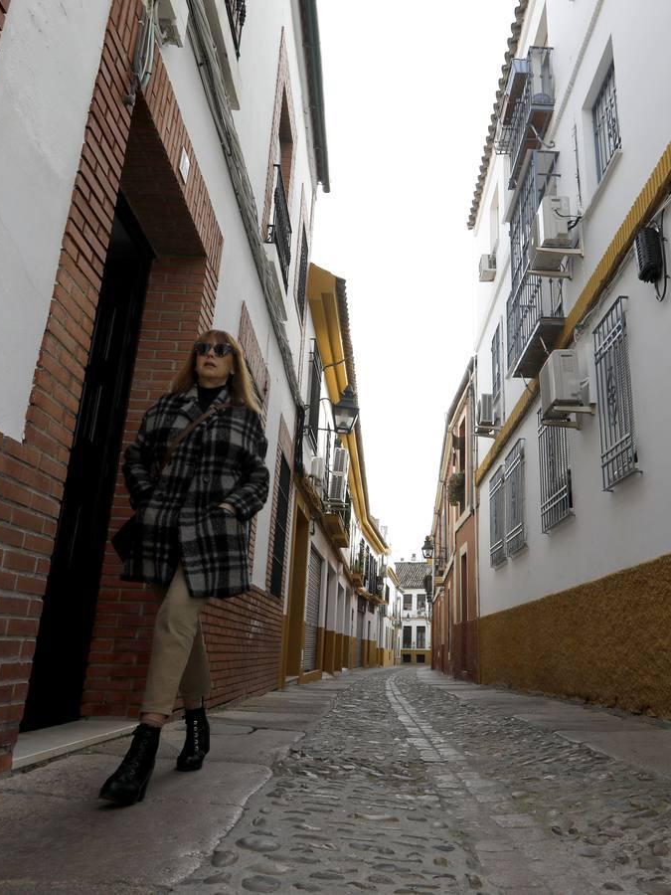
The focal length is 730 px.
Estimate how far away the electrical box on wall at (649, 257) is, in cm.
480.1
